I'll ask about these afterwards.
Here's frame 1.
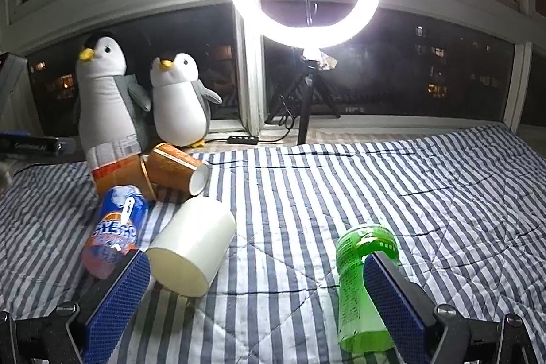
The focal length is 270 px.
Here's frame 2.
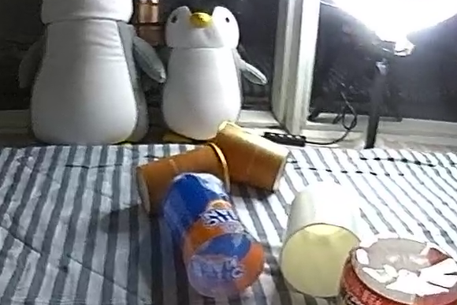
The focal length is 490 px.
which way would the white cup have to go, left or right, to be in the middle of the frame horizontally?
left
